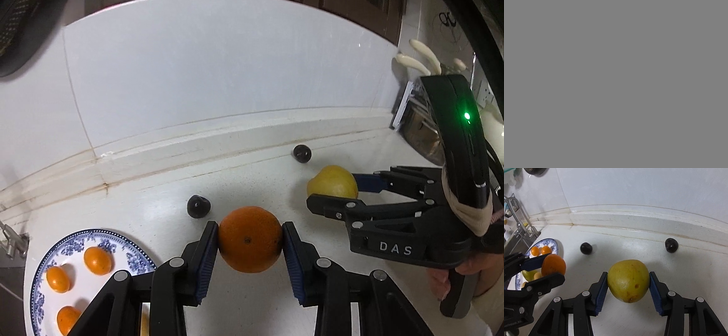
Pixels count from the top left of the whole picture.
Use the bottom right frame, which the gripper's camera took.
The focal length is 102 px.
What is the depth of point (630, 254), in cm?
21.1
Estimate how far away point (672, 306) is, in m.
0.06
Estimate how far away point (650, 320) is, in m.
0.12
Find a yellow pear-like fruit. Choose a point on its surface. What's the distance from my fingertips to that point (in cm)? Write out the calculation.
Where the fingertips would meet: pixel (629, 274), depth ≈ 12.9 cm
Yellow pear-like fruit: pixel (628, 280), depth ≈ 9.2 cm
Forward = object depth − fingertip depth = 9.2 − 12.9 = -3.7 cm
Right of the fingertips ≈ -0.1 cm
Down from the fingertips ≈ -0.5 cm
Straight-line distance = √(forward² + right² + down²) = √((-3.7)² + (-0.1)² + (-0.5)²) = 3.7 cm
